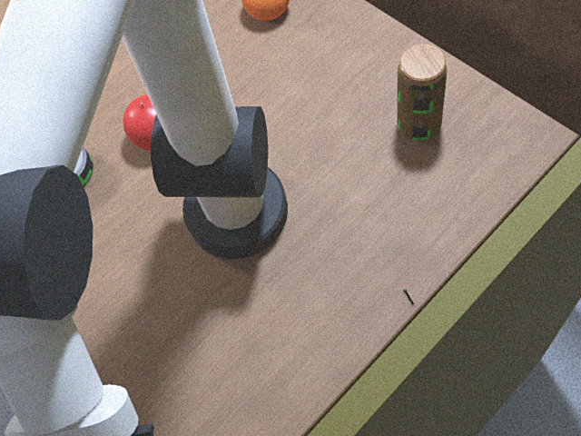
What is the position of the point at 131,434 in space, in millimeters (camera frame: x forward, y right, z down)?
(568, -122, 166)

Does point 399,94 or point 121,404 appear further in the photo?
point 399,94

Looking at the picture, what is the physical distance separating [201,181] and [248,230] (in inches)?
5.85

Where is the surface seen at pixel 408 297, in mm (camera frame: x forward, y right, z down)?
(939, 148, 100)

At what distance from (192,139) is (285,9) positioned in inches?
17.45

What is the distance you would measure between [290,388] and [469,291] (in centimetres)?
48.4

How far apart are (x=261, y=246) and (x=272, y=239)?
1.8 centimetres

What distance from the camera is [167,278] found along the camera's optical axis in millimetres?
995

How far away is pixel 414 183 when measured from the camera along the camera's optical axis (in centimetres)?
101.1

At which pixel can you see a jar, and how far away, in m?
[420, 92], 0.932 m

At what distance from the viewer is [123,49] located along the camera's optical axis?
1182mm

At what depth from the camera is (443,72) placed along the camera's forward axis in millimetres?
922

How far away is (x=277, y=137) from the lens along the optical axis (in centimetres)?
107.2

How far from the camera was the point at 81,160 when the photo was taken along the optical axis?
1054mm

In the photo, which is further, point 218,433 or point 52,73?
point 218,433

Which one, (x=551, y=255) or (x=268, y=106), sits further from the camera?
(x=268, y=106)

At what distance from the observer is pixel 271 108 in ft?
3.595

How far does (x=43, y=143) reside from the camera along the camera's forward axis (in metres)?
0.504
